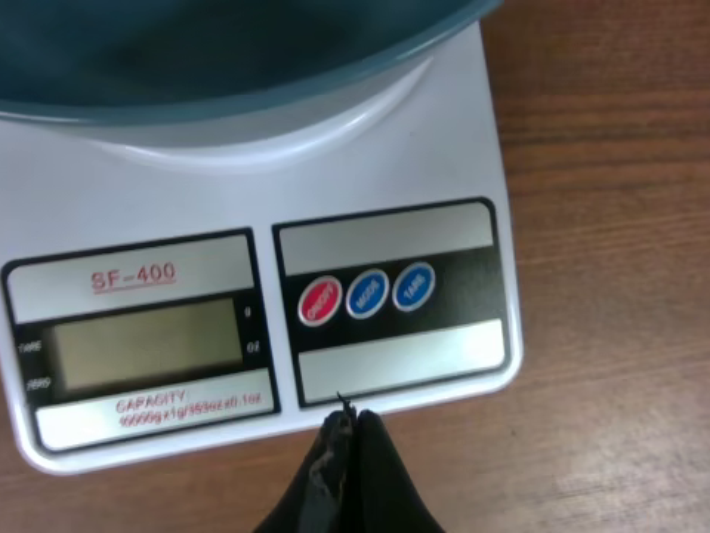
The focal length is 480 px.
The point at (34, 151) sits thirteen centimetres from the camera.
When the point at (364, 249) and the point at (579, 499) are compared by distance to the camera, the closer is the point at (364, 249).
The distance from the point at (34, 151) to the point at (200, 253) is five centimetres.
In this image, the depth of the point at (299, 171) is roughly fourteen centimetres.
